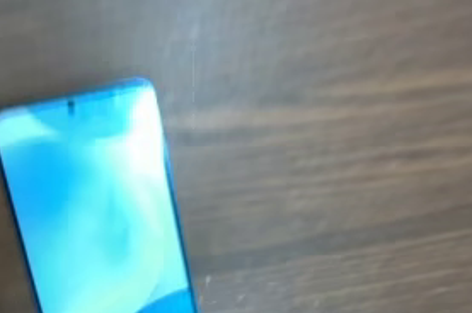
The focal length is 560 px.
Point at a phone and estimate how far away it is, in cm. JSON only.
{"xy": [80, 143], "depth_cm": 24.8}
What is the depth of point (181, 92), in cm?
25.9
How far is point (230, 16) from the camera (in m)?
0.255
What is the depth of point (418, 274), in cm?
29.6
